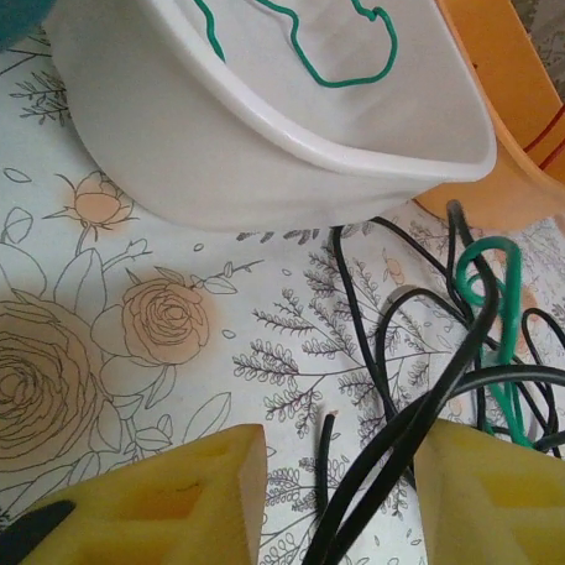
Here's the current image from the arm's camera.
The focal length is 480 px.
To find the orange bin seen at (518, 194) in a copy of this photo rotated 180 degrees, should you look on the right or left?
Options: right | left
left

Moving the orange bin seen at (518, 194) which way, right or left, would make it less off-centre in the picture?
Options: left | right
left

